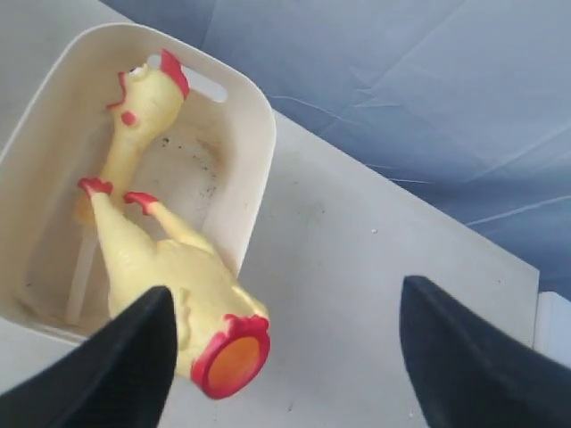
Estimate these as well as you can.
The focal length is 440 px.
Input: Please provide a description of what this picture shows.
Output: The picture shows yellow and red rubber chicken toys in and over a pale tray on a light surface, with a blue-grey covering behind it and dark gripper fingers at the lower edge.
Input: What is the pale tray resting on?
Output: A light-coloured flat surface.
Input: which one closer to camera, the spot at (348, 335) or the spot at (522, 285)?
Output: the spot at (348, 335)
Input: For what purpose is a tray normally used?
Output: A tray is normally used to hold or carry items.
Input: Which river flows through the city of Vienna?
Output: The Danube flows through Vienna.
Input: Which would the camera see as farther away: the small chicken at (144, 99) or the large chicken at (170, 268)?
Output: the small chicken
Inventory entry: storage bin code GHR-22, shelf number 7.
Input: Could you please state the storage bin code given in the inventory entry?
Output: The storage bin code is GHR-22.
